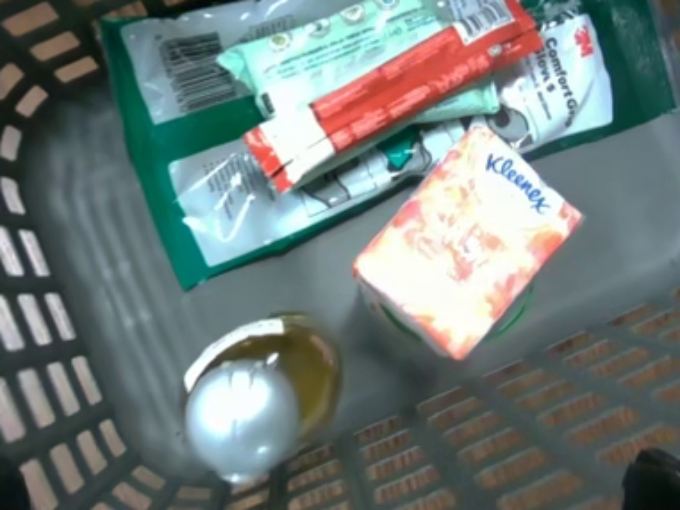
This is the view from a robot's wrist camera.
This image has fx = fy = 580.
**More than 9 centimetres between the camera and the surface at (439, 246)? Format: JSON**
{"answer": true}

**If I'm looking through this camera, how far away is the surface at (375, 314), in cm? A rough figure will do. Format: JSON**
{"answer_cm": 31}

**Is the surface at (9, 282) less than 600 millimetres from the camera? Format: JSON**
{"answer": true}

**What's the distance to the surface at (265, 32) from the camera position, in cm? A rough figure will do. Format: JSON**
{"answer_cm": 29}

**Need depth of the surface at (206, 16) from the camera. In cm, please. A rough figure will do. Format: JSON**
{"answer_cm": 29}

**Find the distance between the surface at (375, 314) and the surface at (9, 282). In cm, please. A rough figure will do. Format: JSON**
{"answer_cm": 18}

